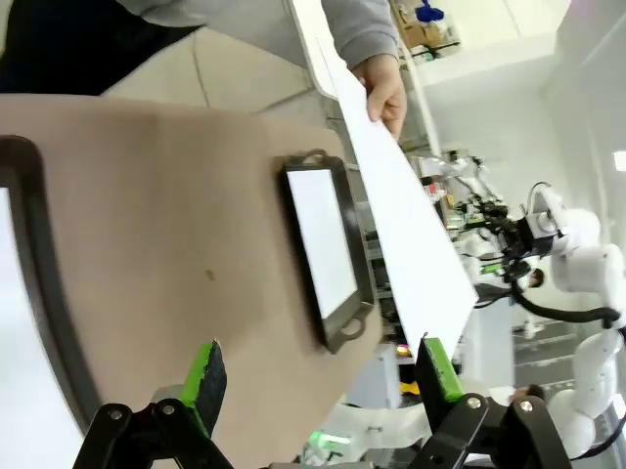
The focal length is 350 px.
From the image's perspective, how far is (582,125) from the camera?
3.043m

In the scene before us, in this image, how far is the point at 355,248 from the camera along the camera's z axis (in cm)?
86.3

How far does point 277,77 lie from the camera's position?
100.73 inches

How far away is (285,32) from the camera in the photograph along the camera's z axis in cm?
277.1

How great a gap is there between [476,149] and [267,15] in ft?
12.003

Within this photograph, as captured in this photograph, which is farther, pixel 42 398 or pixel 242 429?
pixel 242 429

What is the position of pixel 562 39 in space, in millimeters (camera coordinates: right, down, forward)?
(2662, -2108, 2644)

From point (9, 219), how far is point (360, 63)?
0.420 m

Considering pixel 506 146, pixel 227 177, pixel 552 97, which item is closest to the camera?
pixel 227 177

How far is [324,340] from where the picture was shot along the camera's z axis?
64.5cm

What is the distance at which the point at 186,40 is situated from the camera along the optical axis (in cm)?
172.3

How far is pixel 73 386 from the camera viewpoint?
251 millimetres

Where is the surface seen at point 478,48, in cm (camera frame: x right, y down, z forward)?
(195.2, -222.5, 342.1)

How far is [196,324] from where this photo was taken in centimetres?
41.5

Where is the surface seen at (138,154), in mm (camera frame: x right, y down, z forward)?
(-207, -98, 376)

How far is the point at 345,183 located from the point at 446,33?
4.299m

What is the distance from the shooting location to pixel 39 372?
227 mm

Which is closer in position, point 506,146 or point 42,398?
point 42,398

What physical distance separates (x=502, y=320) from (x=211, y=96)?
239.0cm

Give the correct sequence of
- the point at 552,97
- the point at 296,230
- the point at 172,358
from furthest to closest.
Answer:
the point at 552,97 > the point at 296,230 > the point at 172,358

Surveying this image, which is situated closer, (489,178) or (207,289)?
(207,289)

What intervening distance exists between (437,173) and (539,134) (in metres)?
3.390

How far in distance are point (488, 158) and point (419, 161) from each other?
3420 millimetres
